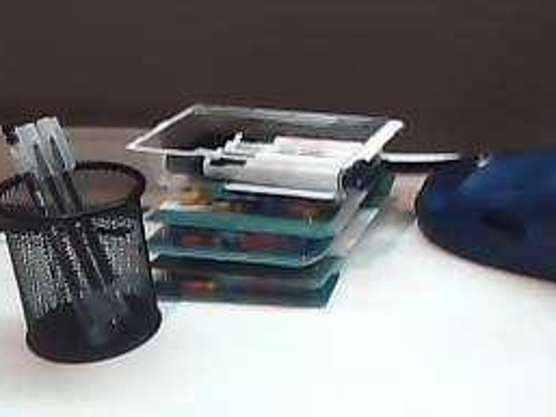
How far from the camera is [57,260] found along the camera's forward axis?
59.2cm

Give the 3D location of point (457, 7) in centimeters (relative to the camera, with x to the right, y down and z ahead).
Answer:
(14.0, -15.6, 76.7)

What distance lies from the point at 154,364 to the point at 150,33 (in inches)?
13.30

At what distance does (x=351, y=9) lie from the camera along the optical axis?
2.584 ft

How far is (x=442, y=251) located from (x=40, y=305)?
11.03 inches

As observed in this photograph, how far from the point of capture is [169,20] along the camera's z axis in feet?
2.72

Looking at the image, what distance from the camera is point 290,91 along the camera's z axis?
830mm

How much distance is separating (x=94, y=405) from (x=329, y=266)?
0.19 meters

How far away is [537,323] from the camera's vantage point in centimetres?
60.1

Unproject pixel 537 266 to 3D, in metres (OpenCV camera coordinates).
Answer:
(0.174, 0.039, 0.648)

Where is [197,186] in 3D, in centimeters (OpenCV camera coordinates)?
(-5.6, -1.5, 71.0)

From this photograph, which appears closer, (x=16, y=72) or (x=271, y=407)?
(x=271, y=407)

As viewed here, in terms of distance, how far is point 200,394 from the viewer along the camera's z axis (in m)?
0.56

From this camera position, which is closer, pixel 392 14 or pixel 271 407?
pixel 271 407

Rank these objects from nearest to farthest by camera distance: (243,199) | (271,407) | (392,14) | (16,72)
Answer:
(271,407), (243,199), (392,14), (16,72)

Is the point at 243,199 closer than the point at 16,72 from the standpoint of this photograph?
Yes

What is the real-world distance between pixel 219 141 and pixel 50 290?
0.20 m

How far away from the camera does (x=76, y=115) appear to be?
888mm

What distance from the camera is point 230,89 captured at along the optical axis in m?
0.84

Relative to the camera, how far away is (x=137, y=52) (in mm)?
849

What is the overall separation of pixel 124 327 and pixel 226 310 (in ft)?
0.24

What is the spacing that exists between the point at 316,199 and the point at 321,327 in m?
0.10

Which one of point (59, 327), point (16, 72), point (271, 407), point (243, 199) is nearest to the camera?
point (271, 407)
